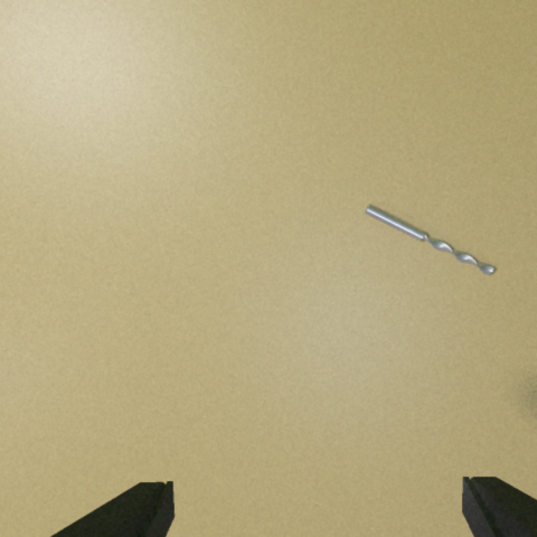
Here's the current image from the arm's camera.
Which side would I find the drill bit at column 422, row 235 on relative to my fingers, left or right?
Right
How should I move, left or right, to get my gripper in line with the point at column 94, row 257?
Left
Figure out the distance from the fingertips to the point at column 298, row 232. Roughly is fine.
19 centimeters
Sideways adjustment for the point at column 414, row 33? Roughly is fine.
5 centimeters to the right
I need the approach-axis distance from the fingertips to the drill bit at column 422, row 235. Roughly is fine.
18 centimeters
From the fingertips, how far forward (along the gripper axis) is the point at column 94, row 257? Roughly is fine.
20 centimeters
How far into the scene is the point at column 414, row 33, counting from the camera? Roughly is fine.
25 centimeters
